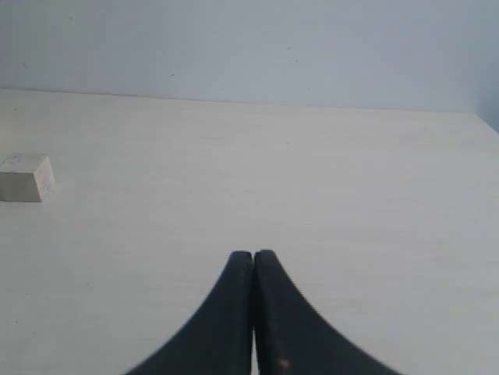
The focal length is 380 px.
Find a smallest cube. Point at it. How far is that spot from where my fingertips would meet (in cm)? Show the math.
Where the fingertips would meet: pixel (253, 279), depth: about 12.0 cm
Smallest cube: pixel (26, 177), depth: about 40.2 cm
Forward = object depth - fingertip depth = 40.2 - 12.0 = 28.2 cm
Right of the fingertips: about -23.1 cm
Down from the fingertips: about -2.7 cm
Total distance = sqrt(forward^2 + right^2 + down^2) = sqrt(28.2^2 + (-23.1)^2 + (-2.7)^2) = 36.6 cm
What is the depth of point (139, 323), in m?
0.305
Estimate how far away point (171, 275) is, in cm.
34.8
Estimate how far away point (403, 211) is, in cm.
45.1
